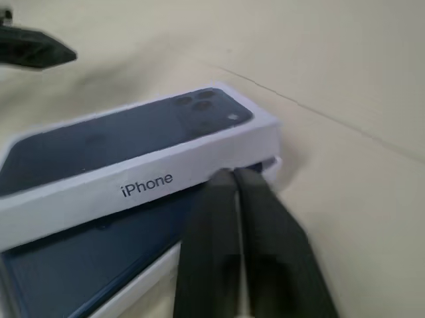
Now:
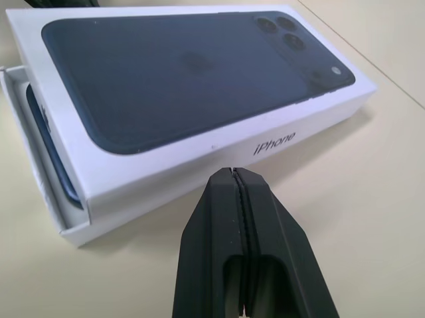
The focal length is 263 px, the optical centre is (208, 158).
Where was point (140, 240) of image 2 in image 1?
out of view
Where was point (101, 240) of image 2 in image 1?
out of view
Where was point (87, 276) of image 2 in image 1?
out of view
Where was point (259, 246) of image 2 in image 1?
on the gripper
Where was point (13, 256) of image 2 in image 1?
out of view
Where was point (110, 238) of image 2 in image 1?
out of view
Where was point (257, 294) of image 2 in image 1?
on the gripper
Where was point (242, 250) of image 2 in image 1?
on the gripper
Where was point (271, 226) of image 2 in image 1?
on the gripper
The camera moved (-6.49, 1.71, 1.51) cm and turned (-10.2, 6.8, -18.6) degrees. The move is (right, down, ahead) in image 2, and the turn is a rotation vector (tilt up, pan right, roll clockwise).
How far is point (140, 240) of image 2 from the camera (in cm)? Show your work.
Same point in image 1: out of view, so can't triangulate
Depth by eye: about 11.0 cm
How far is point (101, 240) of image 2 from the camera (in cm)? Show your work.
Same point in image 1: out of view, so can't triangulate
Depth by eye: about 10.8 cm
